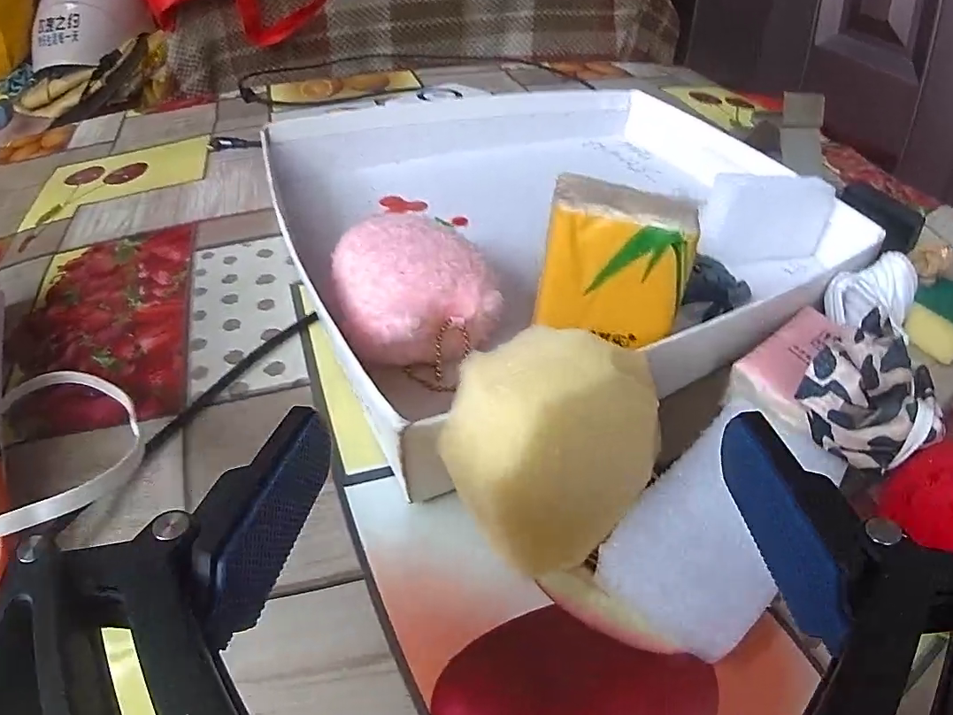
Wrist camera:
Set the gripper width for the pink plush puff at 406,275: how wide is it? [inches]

2.2 inches.

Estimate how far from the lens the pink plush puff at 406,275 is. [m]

0.182 meters.

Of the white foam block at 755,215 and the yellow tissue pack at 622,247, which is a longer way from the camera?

The white foam block.

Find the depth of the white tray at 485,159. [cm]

37.2 centimeters.

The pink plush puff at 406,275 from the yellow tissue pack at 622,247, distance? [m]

0.072 meters.

